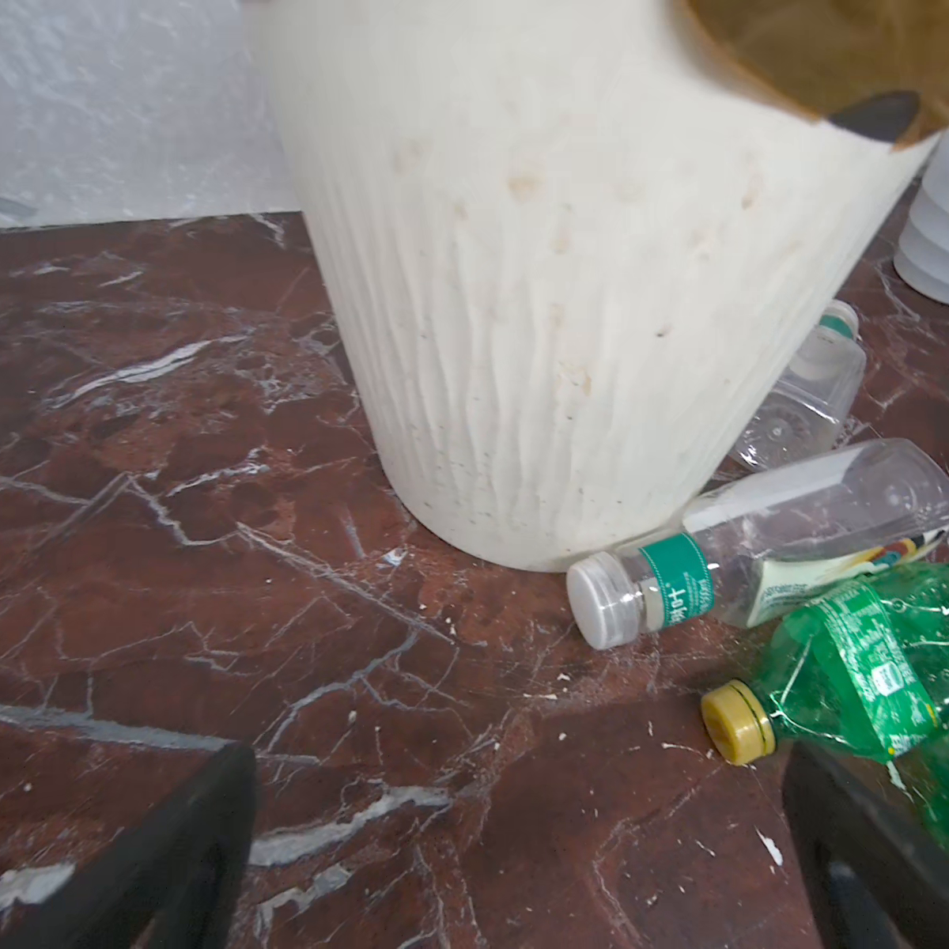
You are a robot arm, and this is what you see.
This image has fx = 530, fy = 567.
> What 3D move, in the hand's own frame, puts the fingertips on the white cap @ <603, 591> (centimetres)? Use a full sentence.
The gripper should go 4.1 centimetres to the right, 6.5 centimetres down and 13.0 centimetres forward.
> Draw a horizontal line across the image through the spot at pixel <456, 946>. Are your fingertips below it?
No.
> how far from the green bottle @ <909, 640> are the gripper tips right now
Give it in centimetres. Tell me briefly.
The fingertips are 23.7 centimetres from the green bottle @ <909, 640>.
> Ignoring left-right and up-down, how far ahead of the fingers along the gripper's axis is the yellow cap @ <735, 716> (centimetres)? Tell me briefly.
9.9 centimetres along the approach axis.
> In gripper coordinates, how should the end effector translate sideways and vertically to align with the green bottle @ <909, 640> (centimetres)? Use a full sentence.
The gripper should go 18.3 centimetres to the right and 8.7 centimetres down.
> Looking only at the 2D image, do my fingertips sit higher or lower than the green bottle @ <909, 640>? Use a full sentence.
The fingertips are lower in the 2D image.
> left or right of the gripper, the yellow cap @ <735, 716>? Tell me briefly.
I'd say right.
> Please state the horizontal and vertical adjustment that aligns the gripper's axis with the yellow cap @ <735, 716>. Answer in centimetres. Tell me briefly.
It's 9.6 centimetres to the right and 10.4 centimetres down.
